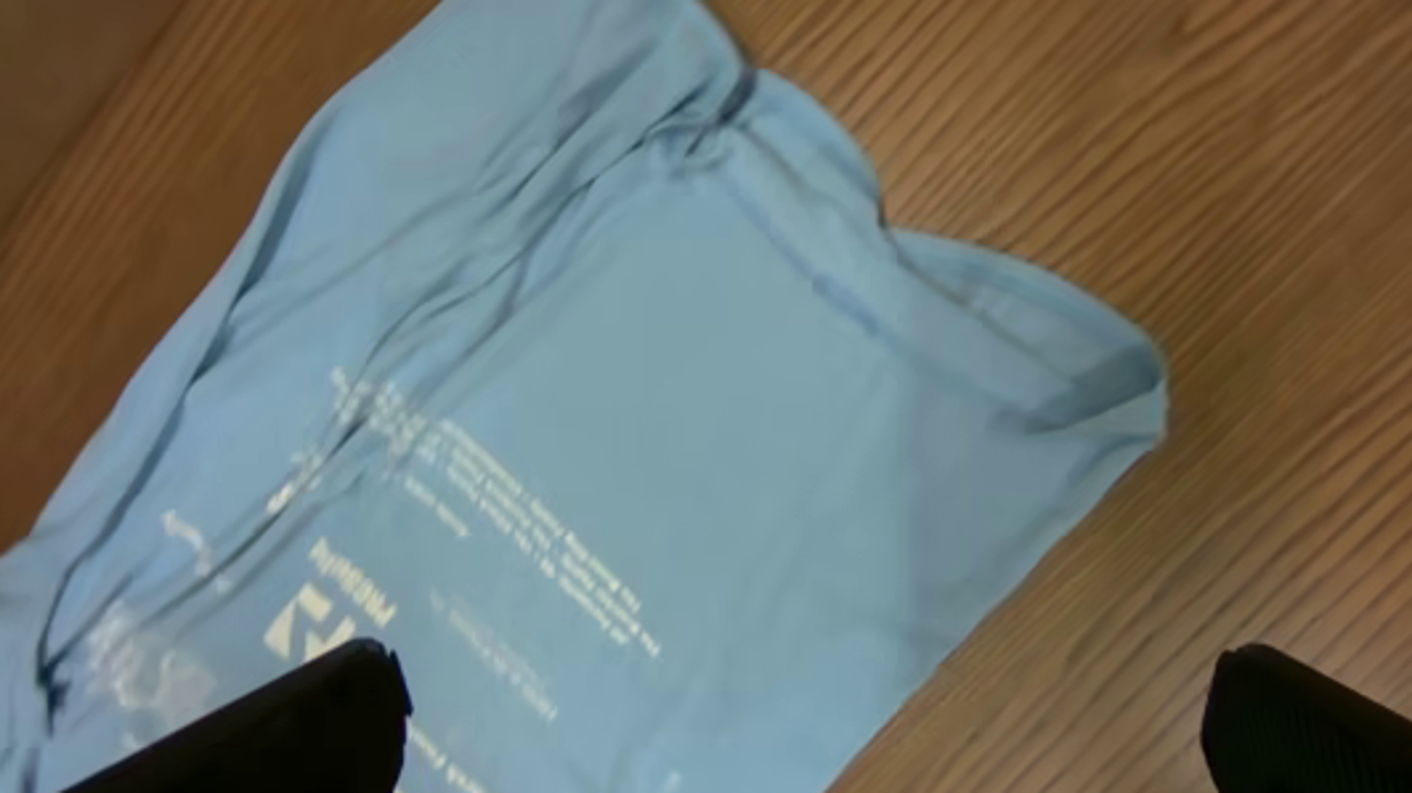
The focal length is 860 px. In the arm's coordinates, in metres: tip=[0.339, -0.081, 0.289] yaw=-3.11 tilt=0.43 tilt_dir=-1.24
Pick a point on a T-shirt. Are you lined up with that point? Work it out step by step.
T-shirt: at (638, 433)
Going straight down, the gripper lands at: (898, 438)
Gap right in the picture ≈ -0.123 m
Gap up in the picture ≈ 0.000 m
Picture right, in the arm's axes = (cos(yaw), sin(yaw)) = (cos(-3.11), sin(-3.11)) = (-1.000, -0.032)
Picture up, in the arm's axes = (-sin(yaw), cos(yaw)) = (0.032, -1.000)
Move = gap right · picture right + gap up · picture up = -0.123 · (-1.000, -0.032) + 0.000 · (0.032, -1.000) = (0.123, 0.004) m
Goal = tip + move = (0.339, -0.081) + (0.123, 0.004) = (0.462, -0.077) m
Length of the move = √(0.123² + 0.004²) = 0.123 m
Lined up (within 0.02 m)? 0.123 ≥ 0.02, so no
